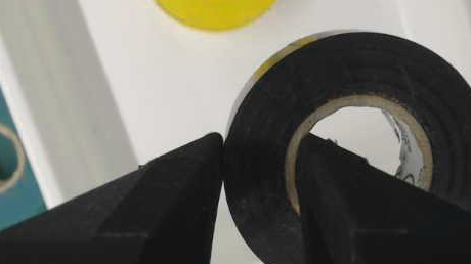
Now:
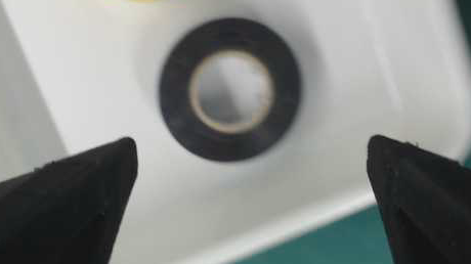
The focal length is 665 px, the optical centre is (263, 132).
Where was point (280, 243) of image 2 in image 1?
hidden
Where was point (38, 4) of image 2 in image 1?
[120, 33]
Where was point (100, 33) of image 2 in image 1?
[173, 60]
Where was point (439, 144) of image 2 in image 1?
out of view
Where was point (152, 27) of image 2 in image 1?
[218, 56]
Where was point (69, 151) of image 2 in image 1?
[140, 164]
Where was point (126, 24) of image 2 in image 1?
[196, 52]
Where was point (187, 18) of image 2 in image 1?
[250, 50]
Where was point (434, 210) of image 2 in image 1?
on the gripper
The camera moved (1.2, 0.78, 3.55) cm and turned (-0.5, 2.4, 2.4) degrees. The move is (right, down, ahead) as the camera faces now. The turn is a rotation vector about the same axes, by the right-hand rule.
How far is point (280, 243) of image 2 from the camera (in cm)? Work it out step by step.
Match in image 1: hidden, so can't triangulate
Depth by eye ≈ 32.9 cm
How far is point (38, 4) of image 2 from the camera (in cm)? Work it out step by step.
Match in image 1: (120, 33)
Lens distortion: small
With the camera's turn undone = (120, 33) rotated by (0.5, -2.4, -2.4) degrees = (86, 33)
Shift in x = 86 - 38 = 48 px
Pixels from centre = 86 - 263 = -177 px
Depth = (focal length * move right - pixels from centre * move ahead) / shift = (665 * 1.2 - (-177) * 3.55) / 48 = (798 - (-628.35)) / 48 = 1426.35 / 48 = 29.7 cm
